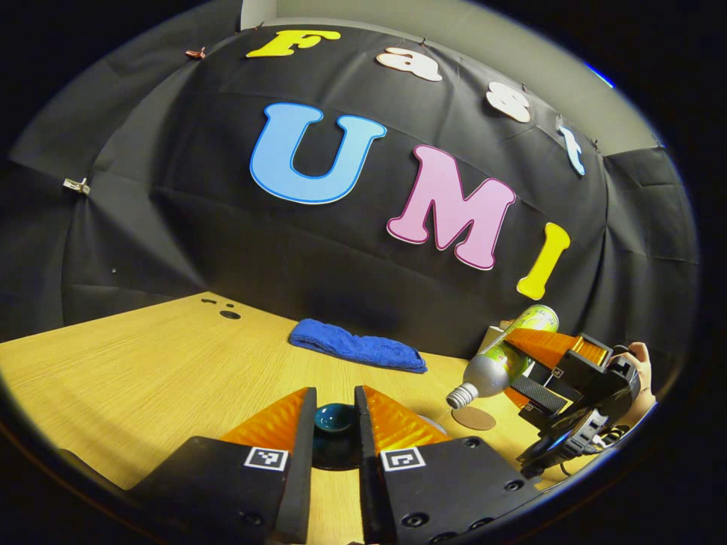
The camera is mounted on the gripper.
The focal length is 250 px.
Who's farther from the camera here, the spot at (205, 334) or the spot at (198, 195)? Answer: The spot at (198, 195)
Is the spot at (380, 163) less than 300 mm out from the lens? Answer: No
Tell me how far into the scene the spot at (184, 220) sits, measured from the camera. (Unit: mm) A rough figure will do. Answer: Approx. 560 mm
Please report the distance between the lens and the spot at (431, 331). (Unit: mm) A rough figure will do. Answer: Approx. 764 mm
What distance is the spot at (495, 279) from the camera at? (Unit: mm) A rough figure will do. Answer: Approx. 751 mm
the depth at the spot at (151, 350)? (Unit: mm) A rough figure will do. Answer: Approx. 242 mm
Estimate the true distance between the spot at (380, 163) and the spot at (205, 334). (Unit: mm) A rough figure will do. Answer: Approx. 649 mm
